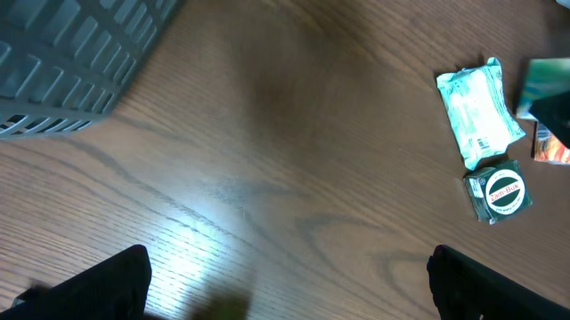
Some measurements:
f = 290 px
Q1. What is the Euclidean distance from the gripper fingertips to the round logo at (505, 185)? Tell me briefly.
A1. That's about 37.5cm.

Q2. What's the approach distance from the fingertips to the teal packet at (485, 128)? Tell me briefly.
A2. About 25.4cm along the axis.

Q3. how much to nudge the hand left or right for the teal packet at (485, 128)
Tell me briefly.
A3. About 23.7cm to the right.

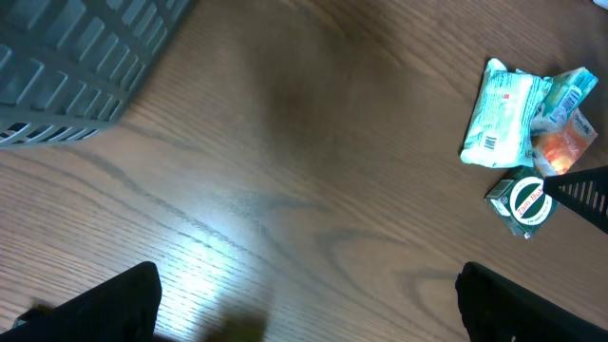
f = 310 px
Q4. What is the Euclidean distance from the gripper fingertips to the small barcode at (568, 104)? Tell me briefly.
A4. That's about 38.5cm.

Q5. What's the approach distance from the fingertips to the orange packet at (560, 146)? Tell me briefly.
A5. About 25.8cm along the axis.

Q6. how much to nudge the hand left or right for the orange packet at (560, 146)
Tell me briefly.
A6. About 29.3cm to the right.

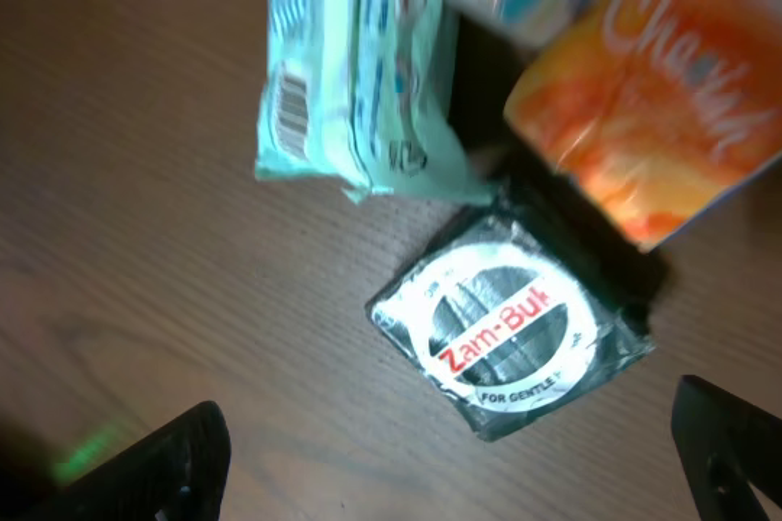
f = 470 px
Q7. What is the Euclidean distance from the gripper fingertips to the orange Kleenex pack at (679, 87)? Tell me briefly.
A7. That's about 8.6cm.

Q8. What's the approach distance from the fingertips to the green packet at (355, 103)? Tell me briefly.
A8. About 4.4cm along the axis.

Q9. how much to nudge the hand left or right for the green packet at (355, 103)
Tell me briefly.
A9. About 1.9cm to the left.

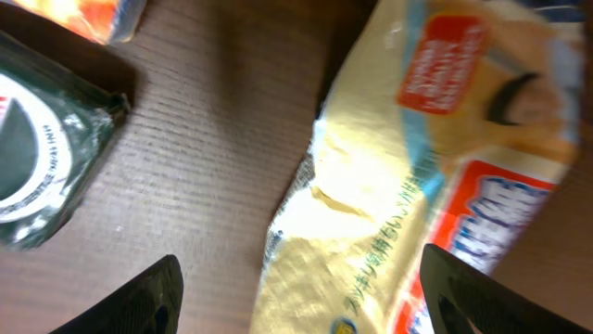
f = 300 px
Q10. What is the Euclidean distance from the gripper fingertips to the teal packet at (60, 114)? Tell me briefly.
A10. That's about 9.1cm.

